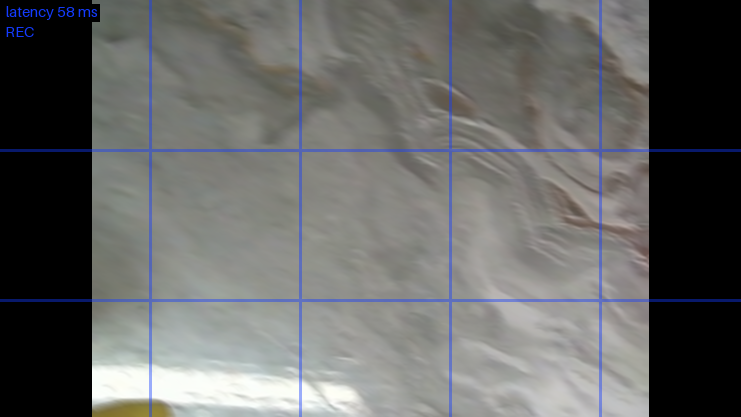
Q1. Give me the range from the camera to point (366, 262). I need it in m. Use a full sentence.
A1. Measured from the camera, point (366, 262) is 0.138 m away.

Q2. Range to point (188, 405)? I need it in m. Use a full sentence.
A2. The camera is separated from point (188, 405) by 0.129 m.

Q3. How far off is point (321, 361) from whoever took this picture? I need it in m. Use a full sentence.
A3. The range from the camera to point (321, 361) is 0.141 m.

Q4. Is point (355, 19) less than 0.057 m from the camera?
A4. No.

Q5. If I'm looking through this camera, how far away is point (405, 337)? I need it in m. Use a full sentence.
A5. By my estimate, point (405, 337) is 0.150 m from the camera.

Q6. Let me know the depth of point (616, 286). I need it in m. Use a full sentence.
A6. From the viewpoint of this photo, point (616, 286) is 0.182 m away.

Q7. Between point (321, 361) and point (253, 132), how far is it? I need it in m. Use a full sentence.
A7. The estimated distance from point (321, 361) to point (253, 132) is 0.056 m.

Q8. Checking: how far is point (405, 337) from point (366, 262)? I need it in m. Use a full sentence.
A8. Going straight from point (405, 337) to point (366, 262) covers 0.025 m.

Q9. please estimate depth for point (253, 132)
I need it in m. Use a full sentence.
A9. By my estimate, point (253, 132) is 0.119 m from the camera.

